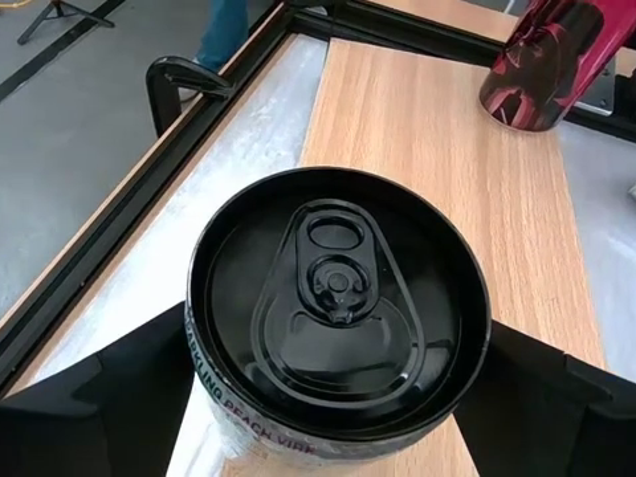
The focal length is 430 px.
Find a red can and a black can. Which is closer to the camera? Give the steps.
Red can: at (571, 33), depth ≈ 26.7 cm
Black can: at (338, 306), depth ≈ 8.3 cm
Compare the depths: 8.3 < 26.7
Answer: black can
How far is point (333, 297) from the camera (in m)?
0.083
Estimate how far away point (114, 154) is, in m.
1.485
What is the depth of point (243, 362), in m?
0.080
